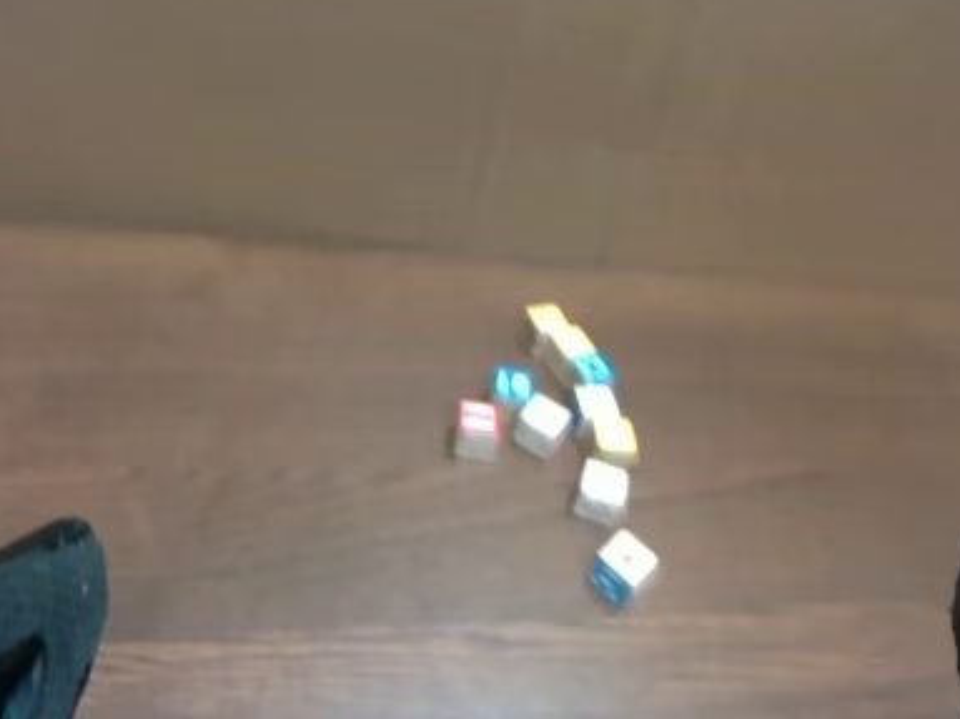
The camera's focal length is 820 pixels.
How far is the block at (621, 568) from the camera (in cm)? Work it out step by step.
True size: about 4.5 cm
Endpoints: (599, 595), (643, 543)
Apparent size = sqrt((643 - 599)^2 + (595 - 543)^2) = 68 px
Distance = focal length * true size / apparent size = 820 * 4.5 / 68 = 54.3 cm
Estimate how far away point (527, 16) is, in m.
0.655
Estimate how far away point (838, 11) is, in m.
0.691
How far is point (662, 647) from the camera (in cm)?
52.5
